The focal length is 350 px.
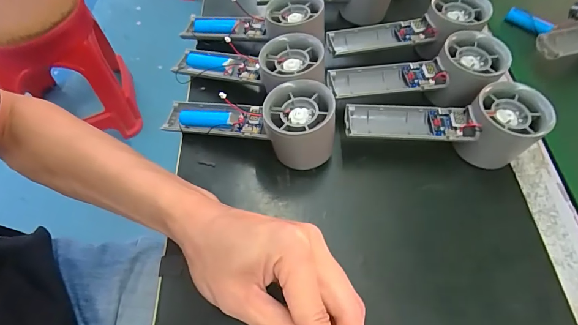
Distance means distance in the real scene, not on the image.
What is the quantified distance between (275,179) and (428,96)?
17.0cm

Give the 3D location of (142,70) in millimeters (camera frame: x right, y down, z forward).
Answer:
(-555, -348, 1268)

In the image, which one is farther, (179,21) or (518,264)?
(179,21)

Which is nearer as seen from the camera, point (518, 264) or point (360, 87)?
point (518, 264)

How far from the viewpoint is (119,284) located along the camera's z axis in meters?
0.37

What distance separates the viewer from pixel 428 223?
0.993ft

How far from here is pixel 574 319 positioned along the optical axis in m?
0.27

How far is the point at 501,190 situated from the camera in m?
0.33

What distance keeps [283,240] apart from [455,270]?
164mm

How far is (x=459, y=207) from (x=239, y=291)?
0.21 meters

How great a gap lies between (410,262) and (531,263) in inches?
3.69

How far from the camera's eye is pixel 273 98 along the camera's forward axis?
290 millimetres

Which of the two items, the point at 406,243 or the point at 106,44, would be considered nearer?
the point at 406,243

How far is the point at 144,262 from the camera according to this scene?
15.36 inches

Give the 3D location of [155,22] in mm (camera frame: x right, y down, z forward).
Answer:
(-535, -558, 1341)

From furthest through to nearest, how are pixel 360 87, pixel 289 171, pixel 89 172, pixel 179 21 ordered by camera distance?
pixel 179 21 → pixel 360 87 → pixel 289 171 → pixel 89 172

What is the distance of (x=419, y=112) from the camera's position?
32.5 centimetres

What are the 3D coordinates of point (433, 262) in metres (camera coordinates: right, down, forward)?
(0.112, 0.078, 0.285)

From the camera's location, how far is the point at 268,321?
19.8cm

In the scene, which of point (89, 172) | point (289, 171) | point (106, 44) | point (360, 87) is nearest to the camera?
point (89, 172)

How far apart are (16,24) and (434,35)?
106.1cm

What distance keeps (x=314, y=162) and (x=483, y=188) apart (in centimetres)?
15.5

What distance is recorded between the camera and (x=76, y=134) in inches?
11.18
